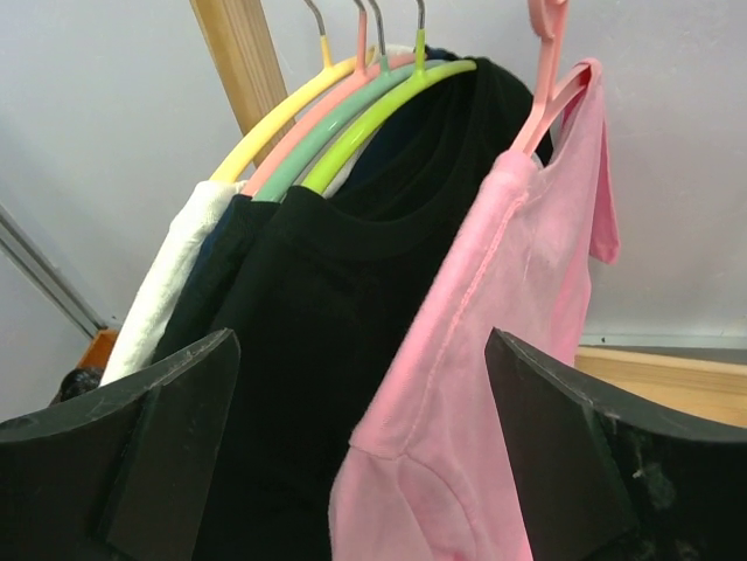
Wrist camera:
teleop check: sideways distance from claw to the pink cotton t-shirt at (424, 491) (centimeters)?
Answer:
right 2.6 centimeters
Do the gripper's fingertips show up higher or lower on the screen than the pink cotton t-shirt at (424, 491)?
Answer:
higher
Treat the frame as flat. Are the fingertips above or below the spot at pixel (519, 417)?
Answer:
above
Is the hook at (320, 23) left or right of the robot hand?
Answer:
left
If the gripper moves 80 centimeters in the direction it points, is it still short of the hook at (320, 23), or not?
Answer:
no
